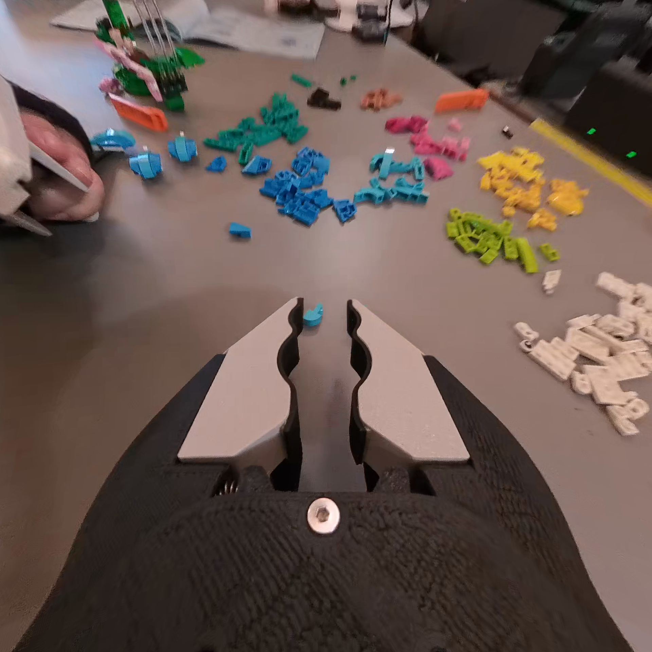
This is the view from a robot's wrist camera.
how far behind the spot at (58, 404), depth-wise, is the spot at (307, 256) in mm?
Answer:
64
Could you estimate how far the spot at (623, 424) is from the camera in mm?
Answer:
159
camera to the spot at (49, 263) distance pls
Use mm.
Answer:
195
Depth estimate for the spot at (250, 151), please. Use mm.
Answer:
271
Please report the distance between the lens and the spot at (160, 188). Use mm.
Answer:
241
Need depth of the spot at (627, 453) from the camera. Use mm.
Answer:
156
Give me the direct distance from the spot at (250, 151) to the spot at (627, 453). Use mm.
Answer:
367
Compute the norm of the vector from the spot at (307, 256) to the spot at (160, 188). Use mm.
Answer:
150
